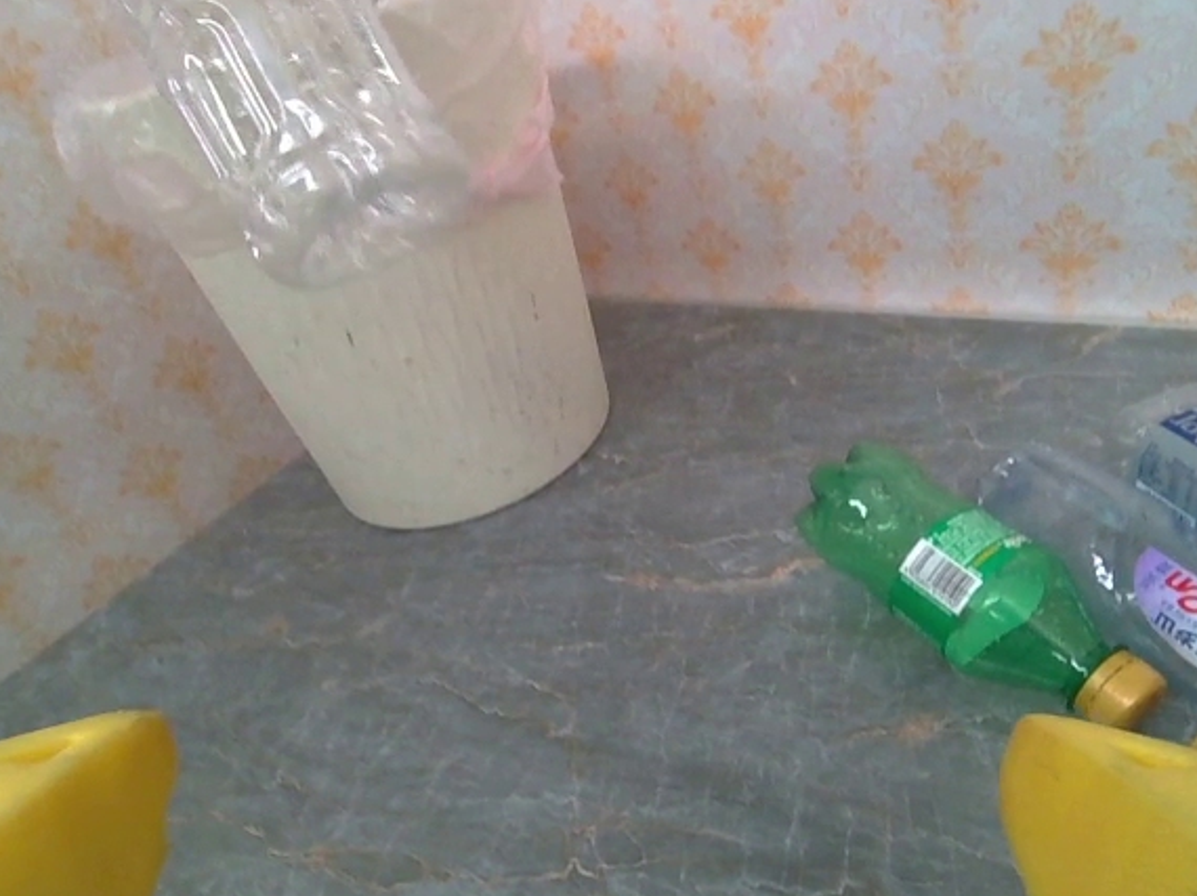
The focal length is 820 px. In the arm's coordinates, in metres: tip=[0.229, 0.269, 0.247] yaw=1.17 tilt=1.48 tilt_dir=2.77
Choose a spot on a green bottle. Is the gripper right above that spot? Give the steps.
Green bottle: pixel (958, 569)
Going straight down, the gripper lands: below the picture
Error right in the picture ≈ 0.102 m
Error up in the picture ≈ 0.193 m
Picture right, in the arm's axes = (cos(yaw), sin(yaw)) = (cos(1.17), sin(1.17)) = (0.390, 0.921)
Picture up, in the arm's axes = (-sin(yaw), cos(yaw)) = (-0.921, 0.390)
Move = error right · picture right + error up · picture up = 0.102 · (0.390, 0.921) + 0.193 · (-0.921, 0.390) = (-0.138, 0.169) m
Goal = tip + move = (0.229, 0.269) + (-0.138, 0.169) = (0.091, 0.438) m
Distance to move = √((-0.138)² + 0.169²) = 0.218 m
Lined up (within 0.02 m)? 0.218 ≥ 0.02, so no
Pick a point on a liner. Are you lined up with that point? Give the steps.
Liner: pixel (509, 76)
Going straight down, the gripper lands: below the picture
Error right in the picture ≈ -0.037 m
Error up in the picture ≈ 0.419 m
Picture right, in the arm's axes = (cos(yaw), sin(yaw)) = (cos(1.17), sin(1.17)) = (0.390, 0.921)
Picture up, in the arm's axes = (-sin(yaw), cos(yaw)) = (-0.921, 0.390)
Move = error right · picture right + error up · picture up = -0.037 · (0.390, 0.921) + 0.419 · (-0.921, 0.390) = (-0.400, 0.129) m
Goal = tip + move = (0.229, 0.269) + (-0.400, 0.129) = (-0.171, 0.398) m
Distance to move = √((-0.400)² + 0.129²) = 0.420 m
Lined up (within 0.02 m)? 0.420 ≥ 0.02, so no
